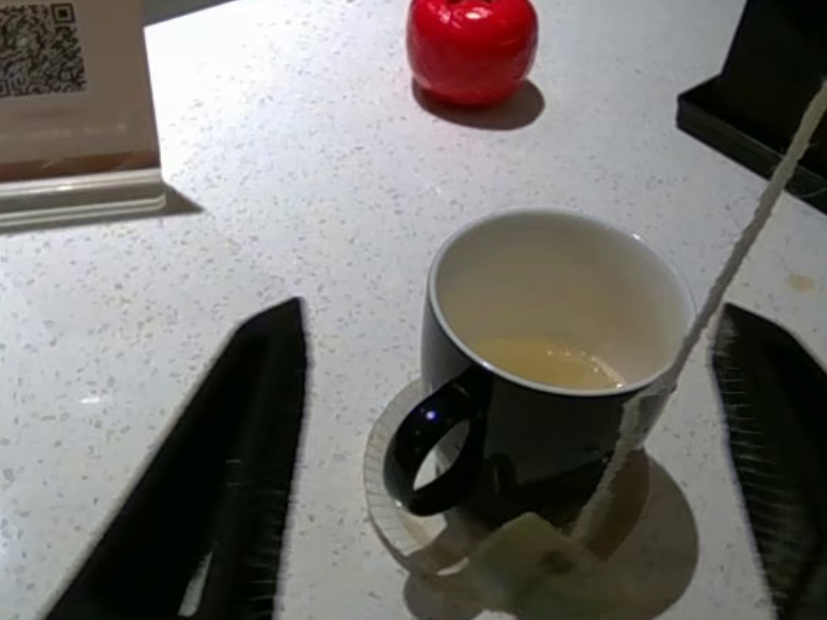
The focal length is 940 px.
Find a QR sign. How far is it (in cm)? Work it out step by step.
Location: (26, 39)
Opposite edges: (24, 5), (29, 95)
Size in pixels = sqrt((29 - 24)^2 + (95 - 5)^2) = 90 px
Actual size: about 4.0 cm
Distance from the camera = focal length * actual size / size in pixels = 940 * 4.0 / 90 = 41.8 cm
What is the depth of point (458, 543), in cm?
36.2
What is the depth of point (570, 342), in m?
0.38
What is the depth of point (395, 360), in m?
0.42
